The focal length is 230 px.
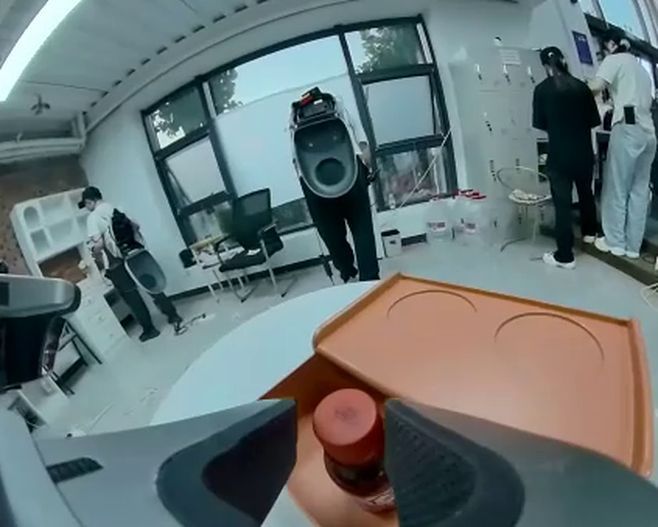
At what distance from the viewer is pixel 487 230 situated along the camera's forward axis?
79.16 inches

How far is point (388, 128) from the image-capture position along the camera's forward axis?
8.273ft

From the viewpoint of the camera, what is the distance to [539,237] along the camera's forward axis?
1935 millimetres

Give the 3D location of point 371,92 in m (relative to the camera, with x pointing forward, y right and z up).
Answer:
(2.387, 0.456, 1.969)

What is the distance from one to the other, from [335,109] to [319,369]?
1.468 metres

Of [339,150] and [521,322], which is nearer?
[521,322]

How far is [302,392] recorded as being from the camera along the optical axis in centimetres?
20.4

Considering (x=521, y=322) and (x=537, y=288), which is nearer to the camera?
(x=521, y=322)

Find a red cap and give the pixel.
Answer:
(349, 423)

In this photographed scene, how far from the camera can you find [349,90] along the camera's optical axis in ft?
7.818

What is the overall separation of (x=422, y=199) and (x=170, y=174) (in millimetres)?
3361

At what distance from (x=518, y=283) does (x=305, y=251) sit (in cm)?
219.4

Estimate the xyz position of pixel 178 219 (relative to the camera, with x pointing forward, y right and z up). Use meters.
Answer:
(3.017, -2.115, 0.641)

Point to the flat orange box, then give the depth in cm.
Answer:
(507, 355), 13.8 cm

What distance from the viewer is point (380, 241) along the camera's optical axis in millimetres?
2459

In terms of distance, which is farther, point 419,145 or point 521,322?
point 419,145

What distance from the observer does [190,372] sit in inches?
13.02

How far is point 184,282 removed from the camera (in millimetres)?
3019

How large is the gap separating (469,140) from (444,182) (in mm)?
698
